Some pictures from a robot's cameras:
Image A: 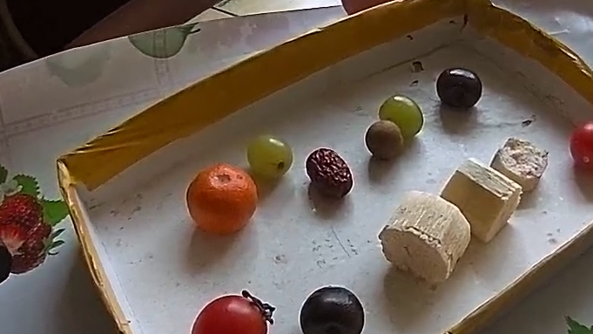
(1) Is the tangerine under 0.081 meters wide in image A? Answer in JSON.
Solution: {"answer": true}
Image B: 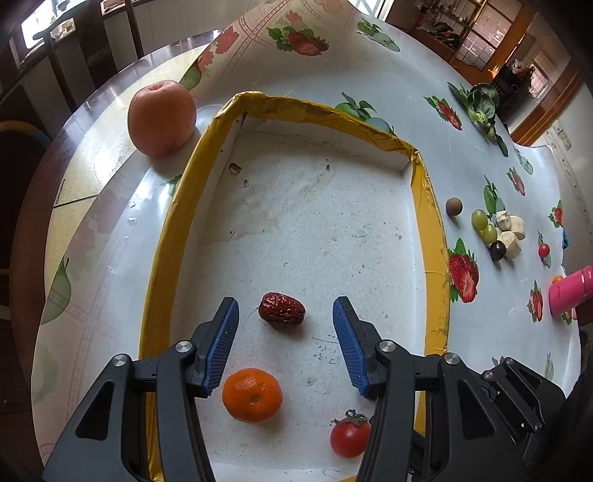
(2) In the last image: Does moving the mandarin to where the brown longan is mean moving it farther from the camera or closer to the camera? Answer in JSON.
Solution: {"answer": "farther"}
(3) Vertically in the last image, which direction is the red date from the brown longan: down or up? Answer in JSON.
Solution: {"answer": "down"}
